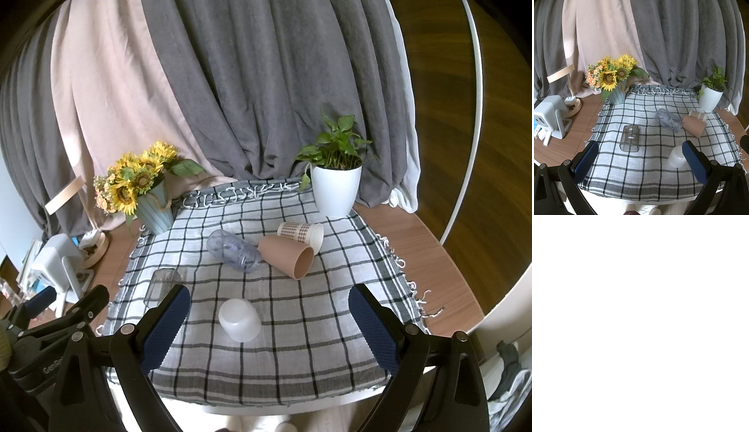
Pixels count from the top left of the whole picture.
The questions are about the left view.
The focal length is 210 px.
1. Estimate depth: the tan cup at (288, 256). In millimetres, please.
386 mm
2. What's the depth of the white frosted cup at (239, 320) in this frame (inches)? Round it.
12 in
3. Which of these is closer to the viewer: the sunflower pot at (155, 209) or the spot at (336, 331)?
The spot at (336, 331)
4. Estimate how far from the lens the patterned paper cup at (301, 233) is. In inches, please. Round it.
17 in
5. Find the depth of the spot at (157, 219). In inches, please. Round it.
22 in
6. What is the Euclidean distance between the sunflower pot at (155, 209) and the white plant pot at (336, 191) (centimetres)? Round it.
51 cm
